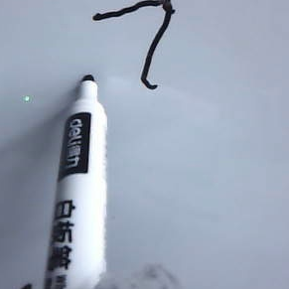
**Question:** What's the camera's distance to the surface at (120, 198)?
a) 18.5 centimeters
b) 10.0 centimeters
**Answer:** a

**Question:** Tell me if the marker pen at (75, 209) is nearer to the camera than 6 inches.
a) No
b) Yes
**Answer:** b

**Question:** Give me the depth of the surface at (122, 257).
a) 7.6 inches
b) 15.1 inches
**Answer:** a

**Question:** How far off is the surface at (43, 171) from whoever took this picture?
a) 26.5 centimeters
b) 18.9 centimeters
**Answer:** b

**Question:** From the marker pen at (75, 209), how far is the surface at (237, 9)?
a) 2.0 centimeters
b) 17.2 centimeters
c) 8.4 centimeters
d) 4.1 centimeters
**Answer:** c

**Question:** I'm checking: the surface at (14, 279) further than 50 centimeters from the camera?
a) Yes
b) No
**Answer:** b

